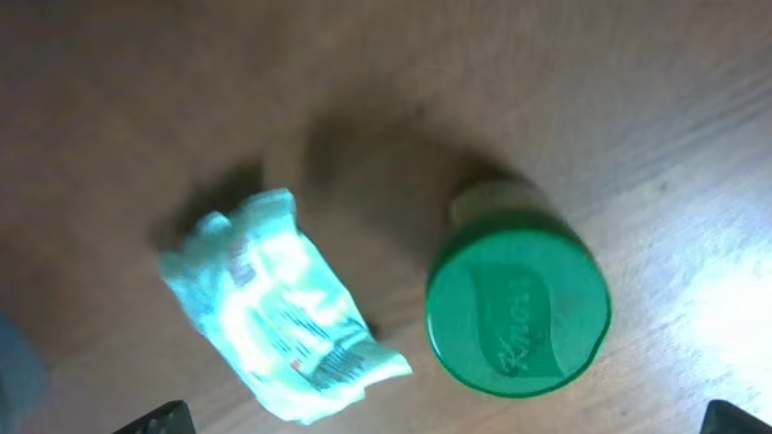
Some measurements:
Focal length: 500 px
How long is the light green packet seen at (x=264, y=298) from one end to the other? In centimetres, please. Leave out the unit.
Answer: 11.4
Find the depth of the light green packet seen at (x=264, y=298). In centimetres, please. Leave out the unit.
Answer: 23.0
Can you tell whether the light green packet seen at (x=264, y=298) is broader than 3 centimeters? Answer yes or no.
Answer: yes
